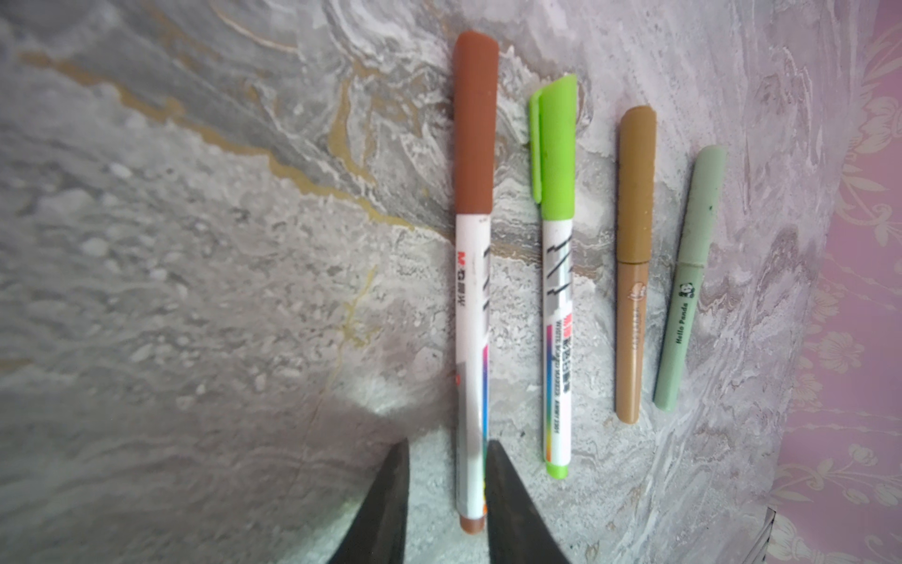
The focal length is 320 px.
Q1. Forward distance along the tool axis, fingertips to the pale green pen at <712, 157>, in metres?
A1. 0.111

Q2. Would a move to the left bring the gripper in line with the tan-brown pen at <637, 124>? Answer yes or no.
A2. No

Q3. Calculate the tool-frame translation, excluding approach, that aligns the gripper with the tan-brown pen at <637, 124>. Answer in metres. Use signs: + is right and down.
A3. 0.074, -0.082

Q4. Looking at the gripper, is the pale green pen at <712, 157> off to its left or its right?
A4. right

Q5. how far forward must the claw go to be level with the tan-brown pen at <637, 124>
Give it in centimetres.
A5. 7.3

